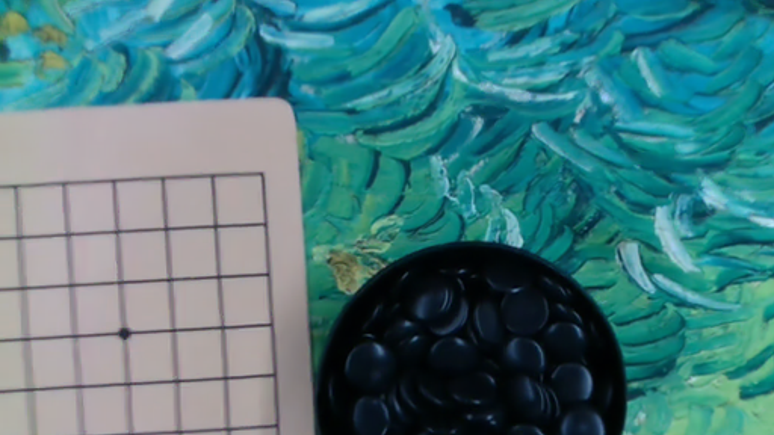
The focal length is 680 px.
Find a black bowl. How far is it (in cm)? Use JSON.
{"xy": [472, 372], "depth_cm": 29.4}
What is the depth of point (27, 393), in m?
0.320
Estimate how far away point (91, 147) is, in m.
0.319
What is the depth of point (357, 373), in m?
0.288
